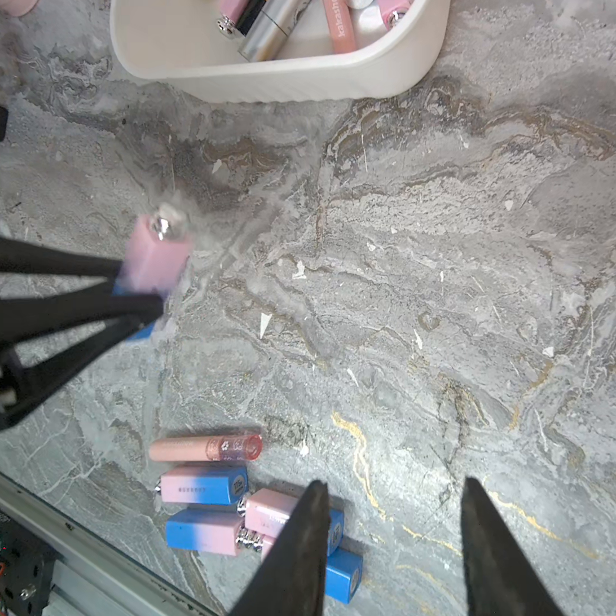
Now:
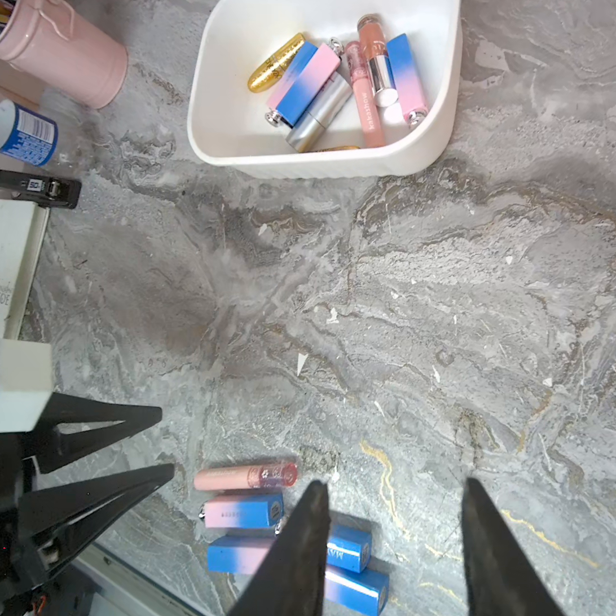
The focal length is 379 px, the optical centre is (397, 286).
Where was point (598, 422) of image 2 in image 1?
[606, 398]
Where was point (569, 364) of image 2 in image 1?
[575, 331]
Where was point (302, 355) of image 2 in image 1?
[265, 315]
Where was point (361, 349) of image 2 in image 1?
[333, 309]
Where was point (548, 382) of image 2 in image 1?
[548, 352]
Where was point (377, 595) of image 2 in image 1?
[349, 577]
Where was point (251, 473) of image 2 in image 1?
[210, 444]
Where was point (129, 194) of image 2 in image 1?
[62, 124]
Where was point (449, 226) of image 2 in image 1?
[438, 163]
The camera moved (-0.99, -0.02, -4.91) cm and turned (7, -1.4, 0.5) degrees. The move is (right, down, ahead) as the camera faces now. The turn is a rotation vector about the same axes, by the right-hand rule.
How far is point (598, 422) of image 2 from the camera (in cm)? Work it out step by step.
Same point in image 1: (606, 398)
Lens distortion: small, but non-square pixels can throw off triangulation
Estimated depth ≈ 25.4 cm
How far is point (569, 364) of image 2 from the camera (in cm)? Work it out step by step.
Same point in image 1: (575, 331)
Lens distortion: small
With the camera's turn undone = (575, 331) rotated by (-7, 1.4, -0.5) degrees = (591, 378)
Disparity in x = 591 − 569 = 22 px
Pixels from centre = 591 − 397 = 194 px
Depth = (focal length × move right − pixels from centre × move ahead) / disparity = (379 × (-0.99) − 194 × (-4.91)) / 22 = (-375.21 − (-952.54)) / 22 = 577.33 / 22 = 26.2 cm
